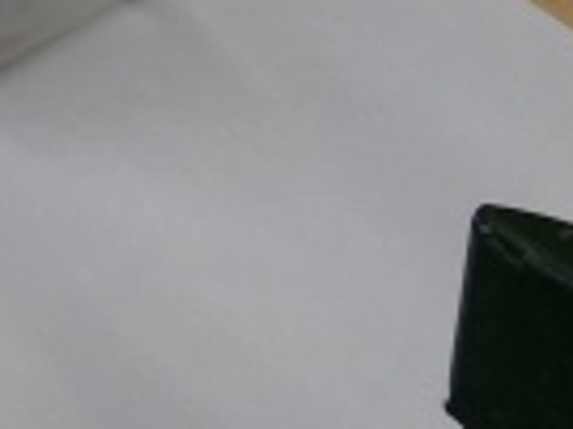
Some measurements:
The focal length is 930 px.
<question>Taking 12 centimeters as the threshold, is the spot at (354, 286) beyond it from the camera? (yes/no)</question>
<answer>yes</answer>
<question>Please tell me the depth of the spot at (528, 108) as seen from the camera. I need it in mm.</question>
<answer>372 millimeters</answer>
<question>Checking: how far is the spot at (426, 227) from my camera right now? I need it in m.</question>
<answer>0.299 meters</answer>
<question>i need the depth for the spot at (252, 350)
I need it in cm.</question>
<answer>23.6 centimeters</answer>
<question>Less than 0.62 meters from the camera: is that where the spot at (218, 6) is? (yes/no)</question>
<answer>yes</answer>
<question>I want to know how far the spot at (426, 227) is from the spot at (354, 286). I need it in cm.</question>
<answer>4.3 centimeters</answer>
